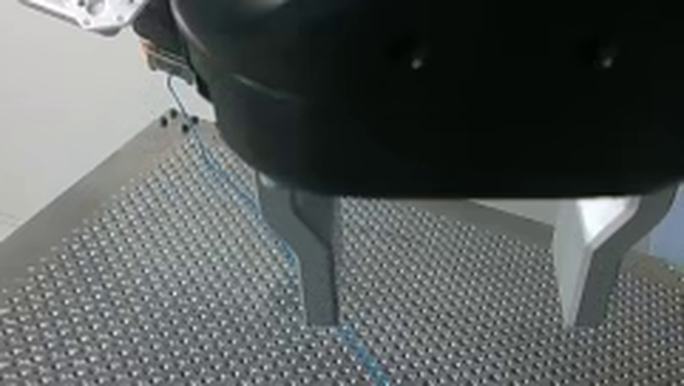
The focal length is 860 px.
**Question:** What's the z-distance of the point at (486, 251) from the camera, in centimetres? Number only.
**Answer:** 103.4

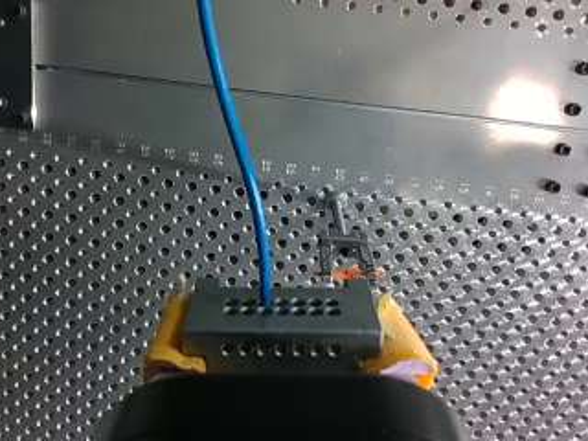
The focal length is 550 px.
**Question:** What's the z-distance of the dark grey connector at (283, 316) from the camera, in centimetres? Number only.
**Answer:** 11.8

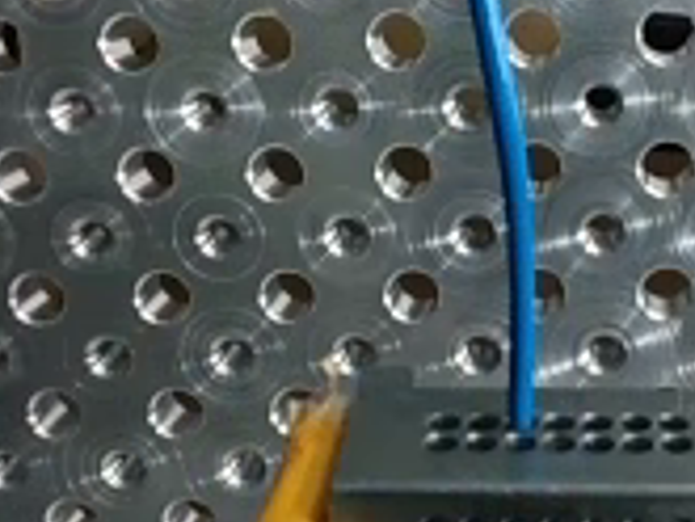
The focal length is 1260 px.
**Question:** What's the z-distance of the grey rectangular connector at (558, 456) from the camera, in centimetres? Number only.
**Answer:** 11.4

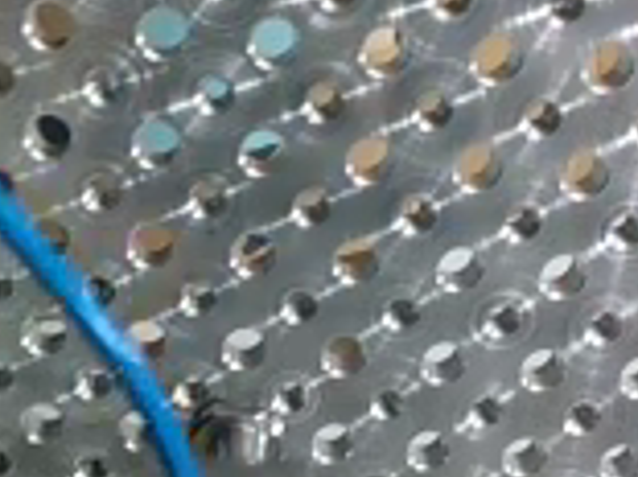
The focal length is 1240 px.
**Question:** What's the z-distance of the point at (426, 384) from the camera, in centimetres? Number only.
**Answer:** 25.2

